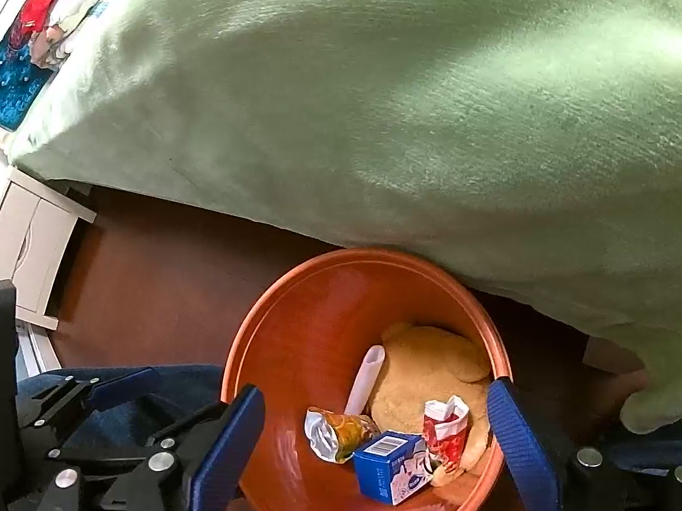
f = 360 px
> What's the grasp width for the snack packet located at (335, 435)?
2.6 in
